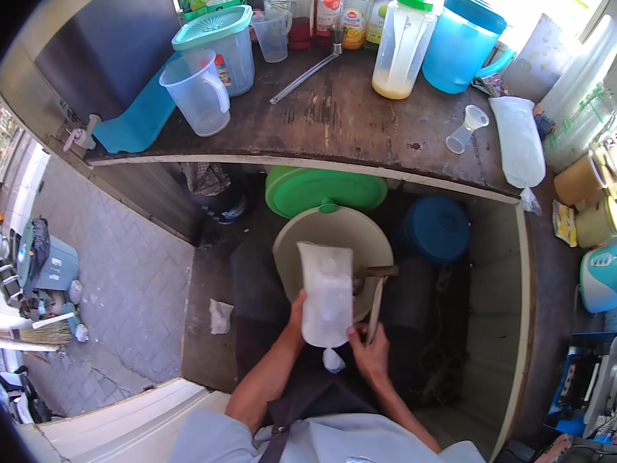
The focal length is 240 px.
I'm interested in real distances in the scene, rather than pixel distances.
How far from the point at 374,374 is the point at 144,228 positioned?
62.02 inches

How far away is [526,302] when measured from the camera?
29.5cm

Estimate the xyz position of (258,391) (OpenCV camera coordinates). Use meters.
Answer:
(-0.102, 0.297, 0.377)

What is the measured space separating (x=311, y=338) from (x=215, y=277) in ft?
2.773

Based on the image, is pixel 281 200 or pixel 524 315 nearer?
pixel 524 315

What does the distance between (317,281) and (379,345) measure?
7.06 inches

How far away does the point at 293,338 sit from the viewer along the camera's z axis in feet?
1.530

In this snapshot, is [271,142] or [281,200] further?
[281,200]

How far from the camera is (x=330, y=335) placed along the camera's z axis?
1.442 ft

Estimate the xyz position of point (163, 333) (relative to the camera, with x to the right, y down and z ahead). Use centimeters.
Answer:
(-89.1, 60.4, 117.7)

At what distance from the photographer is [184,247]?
1.329 metres

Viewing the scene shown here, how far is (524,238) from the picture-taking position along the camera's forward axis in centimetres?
32.8

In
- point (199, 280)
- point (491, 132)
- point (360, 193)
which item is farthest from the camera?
point (199, 280)

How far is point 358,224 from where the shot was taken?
26.99 inches

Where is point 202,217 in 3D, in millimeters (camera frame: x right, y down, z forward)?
(-540, -73, 1157)

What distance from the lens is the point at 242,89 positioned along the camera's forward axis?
39.4 centimetres

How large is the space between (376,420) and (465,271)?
107.0 centimetres

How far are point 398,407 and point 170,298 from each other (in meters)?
1.351

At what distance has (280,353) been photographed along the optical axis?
44.4 cm

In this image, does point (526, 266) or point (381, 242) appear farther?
point (381, 242)

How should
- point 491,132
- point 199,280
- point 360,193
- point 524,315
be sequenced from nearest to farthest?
point 524,315
point 491,132
point 360,193
point 199,280

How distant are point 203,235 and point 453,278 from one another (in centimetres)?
131.9

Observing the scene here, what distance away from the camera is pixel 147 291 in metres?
1.250
